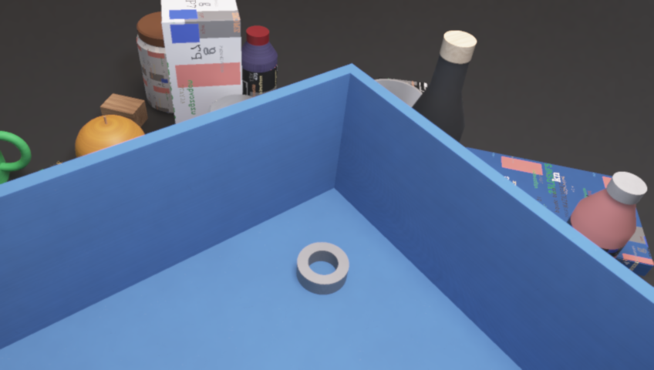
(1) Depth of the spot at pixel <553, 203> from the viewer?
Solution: Roughly 64.6 cm from the viewpoint.
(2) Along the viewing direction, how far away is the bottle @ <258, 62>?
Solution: Close to 70.0 cm.
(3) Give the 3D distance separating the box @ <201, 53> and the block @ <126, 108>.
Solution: I'd say 20.2 cm.
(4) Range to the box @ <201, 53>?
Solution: About 54.1 cm from the camera.
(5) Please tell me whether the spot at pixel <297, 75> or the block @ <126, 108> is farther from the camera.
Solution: That would be the spot at pixel <297, 75>.
